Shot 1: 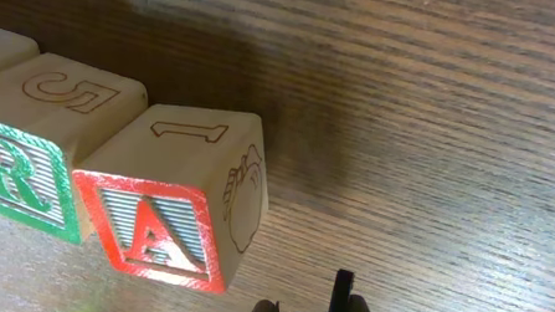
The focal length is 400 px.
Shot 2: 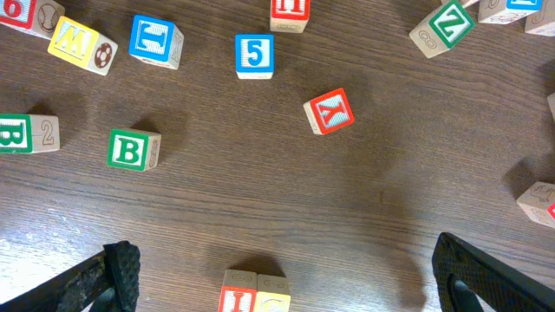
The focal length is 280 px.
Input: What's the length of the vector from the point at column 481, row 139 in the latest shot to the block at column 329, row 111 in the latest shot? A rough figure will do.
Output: Close to 0.16 m.
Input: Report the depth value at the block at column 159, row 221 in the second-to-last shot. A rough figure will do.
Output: 0.08 m, roughly.
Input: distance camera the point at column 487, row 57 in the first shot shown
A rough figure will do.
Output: I'd estimate 0.07 m.
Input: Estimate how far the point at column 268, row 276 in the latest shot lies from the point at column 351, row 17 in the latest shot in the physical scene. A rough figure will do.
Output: Estimated: 0.25 m.
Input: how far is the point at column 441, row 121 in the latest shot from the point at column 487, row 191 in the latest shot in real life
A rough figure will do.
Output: About 0.09 m, straight-line.
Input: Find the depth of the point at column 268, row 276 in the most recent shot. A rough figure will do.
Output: The point at column 268, row 276 in the most recent shot sits about 0.27 m away.
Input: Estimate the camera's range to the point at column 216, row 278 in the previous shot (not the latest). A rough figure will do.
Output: It's 0.09 m away.
